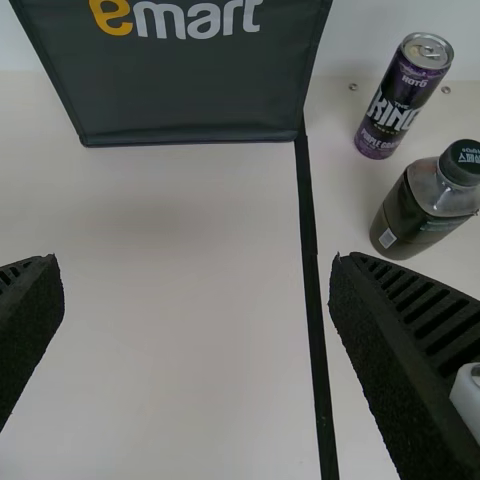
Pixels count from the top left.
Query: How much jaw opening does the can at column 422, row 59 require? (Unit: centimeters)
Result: Maybe 5.2 cm.
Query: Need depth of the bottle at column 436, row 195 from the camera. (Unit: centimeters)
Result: Roughly 35.4 cm.
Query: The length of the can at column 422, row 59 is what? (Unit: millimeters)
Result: I'd guess 155 mm.
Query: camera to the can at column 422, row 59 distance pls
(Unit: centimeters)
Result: Approximately 39.9 cm.
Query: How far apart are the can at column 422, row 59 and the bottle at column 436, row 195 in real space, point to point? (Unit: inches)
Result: It's about 6.0 in.
